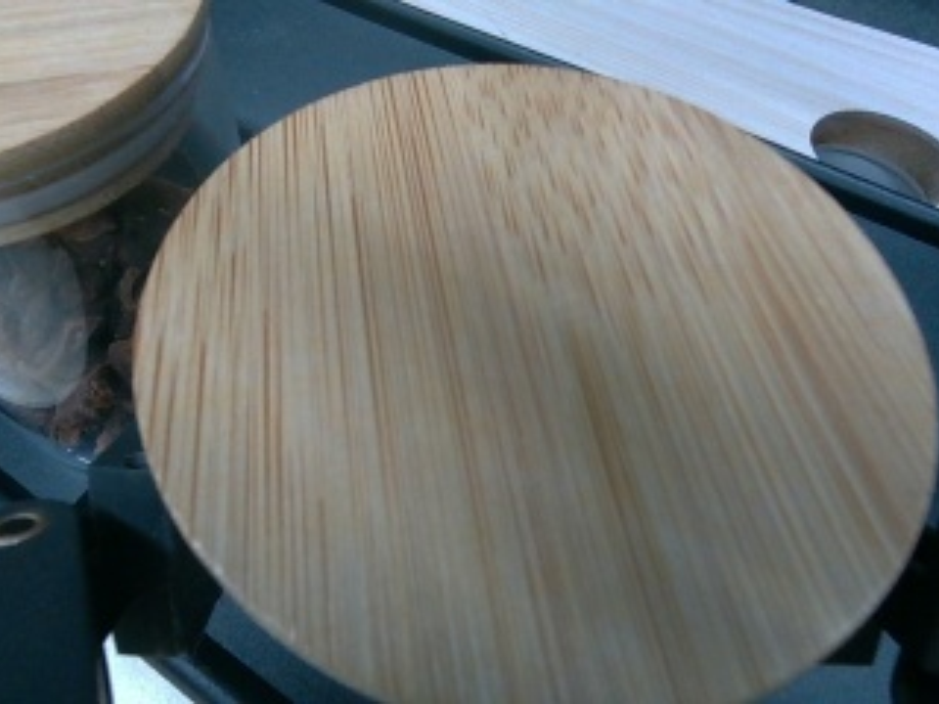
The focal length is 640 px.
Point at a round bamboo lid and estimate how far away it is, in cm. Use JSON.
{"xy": [541, 382], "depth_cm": 6.8}
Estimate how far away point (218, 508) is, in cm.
6.1
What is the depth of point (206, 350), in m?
0.070
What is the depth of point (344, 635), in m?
0.056
